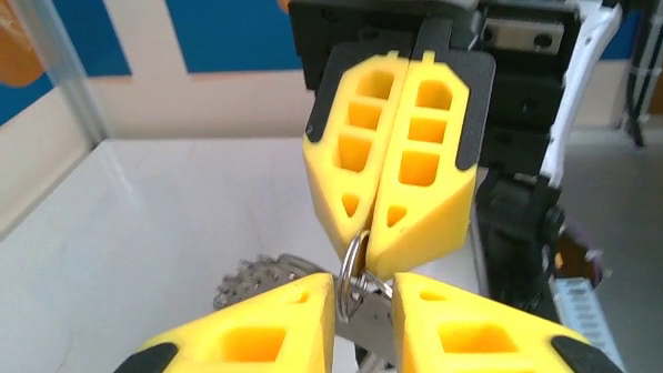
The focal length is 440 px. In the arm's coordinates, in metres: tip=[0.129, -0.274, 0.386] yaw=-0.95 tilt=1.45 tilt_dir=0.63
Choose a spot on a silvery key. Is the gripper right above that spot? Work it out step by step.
Silvery key: pixel (375, 326)
Spot straight below the gripper: (375, 368)
Gap right in the image ≈ 0.001 m
Gap up in the image ≈ 0.008 m
Image right, in the arm's axes = (cos(yaw), sin(yaw)) = (cos(-0.95), sin(-0.95)) = (0.582, -0.813)
Image up, in the arm's axes = (-sin(yaw), cos(yaw)) = (0.813, 0.582)
Move = gap right × image right + gap up × image up = 0.001 × (0.582, -0.813) + 0.008 × (0.813, 0.582) = (0.007, 0.004) m
Goal = tip + move = (0.129, -0.274) + (0.007, 0.004) = (0.136, -0.270) m
Distance to move = √(0.007² + 0.004²) = 0.008 m
Lined up (within 0.02 m)? 0.008 < 0.02, so yes
